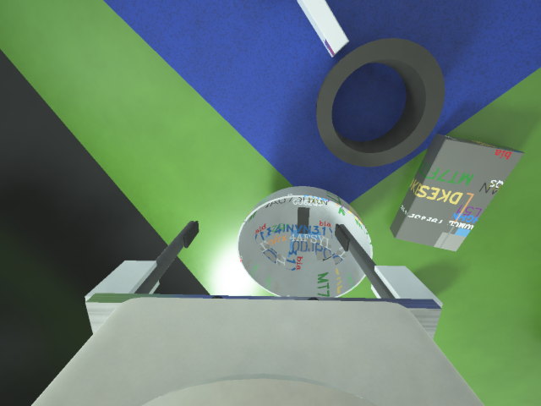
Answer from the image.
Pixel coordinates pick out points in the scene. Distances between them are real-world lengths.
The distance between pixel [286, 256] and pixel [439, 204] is 0.192 m.
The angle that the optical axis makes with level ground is 61°.
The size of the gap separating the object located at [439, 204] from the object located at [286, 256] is 0.049 m.
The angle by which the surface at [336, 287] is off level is 85°.
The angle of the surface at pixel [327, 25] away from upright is 90°.
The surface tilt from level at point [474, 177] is 0°.
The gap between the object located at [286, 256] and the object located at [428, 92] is 0.034 m.
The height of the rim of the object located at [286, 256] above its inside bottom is 0.072 m.
